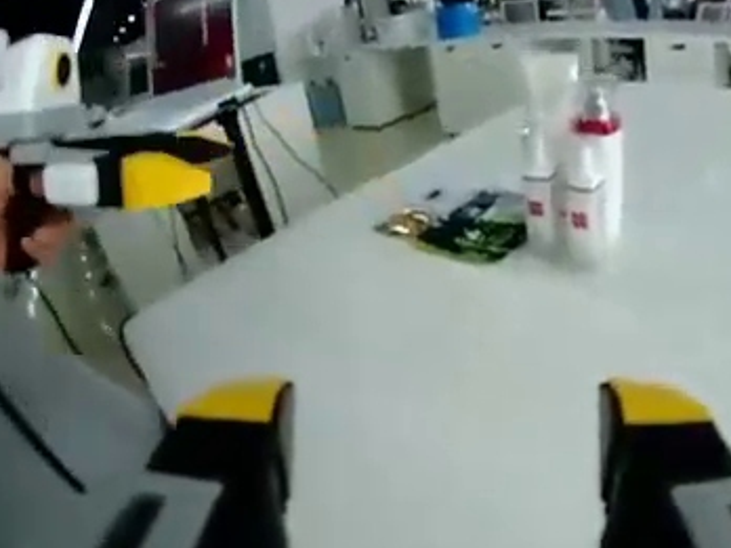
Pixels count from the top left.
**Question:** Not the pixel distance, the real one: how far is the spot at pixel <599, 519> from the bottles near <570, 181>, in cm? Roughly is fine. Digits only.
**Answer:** 26

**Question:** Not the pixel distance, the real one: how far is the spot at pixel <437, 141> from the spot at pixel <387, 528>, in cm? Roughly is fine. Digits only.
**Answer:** 310

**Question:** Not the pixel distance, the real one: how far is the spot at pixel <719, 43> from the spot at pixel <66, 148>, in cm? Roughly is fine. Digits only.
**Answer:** 253

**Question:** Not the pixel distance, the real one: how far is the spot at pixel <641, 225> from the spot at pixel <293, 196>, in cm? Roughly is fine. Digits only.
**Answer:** 190

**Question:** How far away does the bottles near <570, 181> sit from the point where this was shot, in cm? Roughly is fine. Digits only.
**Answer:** 33

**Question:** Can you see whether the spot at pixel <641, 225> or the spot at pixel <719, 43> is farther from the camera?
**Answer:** spot at pixel <719, 43>

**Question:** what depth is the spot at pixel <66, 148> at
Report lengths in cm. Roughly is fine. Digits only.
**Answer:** 23

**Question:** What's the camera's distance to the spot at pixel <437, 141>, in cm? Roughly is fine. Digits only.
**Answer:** 307

